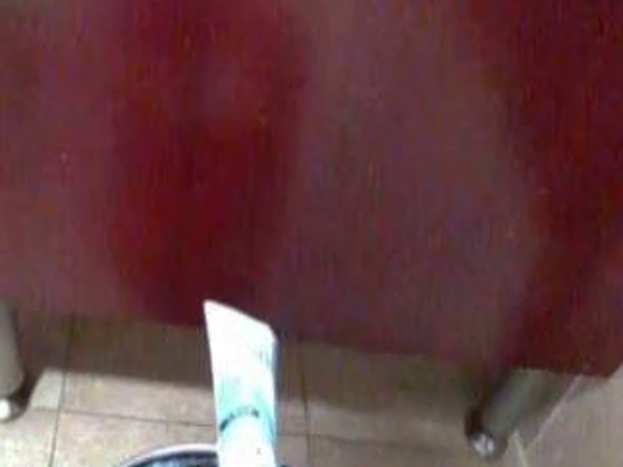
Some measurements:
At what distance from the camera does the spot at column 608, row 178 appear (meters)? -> 0.507m
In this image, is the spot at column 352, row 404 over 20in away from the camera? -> yes
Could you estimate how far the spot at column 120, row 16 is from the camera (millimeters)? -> 380mm
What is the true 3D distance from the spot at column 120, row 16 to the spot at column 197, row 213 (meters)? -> 0.136m
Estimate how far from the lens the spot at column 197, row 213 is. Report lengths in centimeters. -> 47.9cm
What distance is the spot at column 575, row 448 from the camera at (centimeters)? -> 68.9cm
